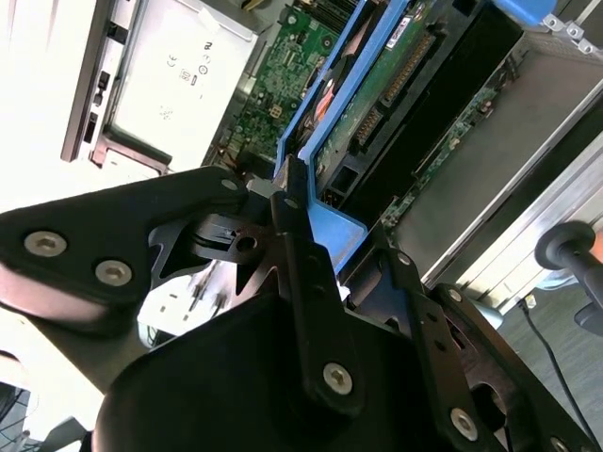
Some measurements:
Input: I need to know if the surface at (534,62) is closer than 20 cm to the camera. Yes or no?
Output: no
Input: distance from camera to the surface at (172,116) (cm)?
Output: approximately 29.2 cm
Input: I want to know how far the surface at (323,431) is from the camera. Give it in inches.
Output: approximately 2.4 in
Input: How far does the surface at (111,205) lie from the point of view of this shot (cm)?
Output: approximately 8.1 cm
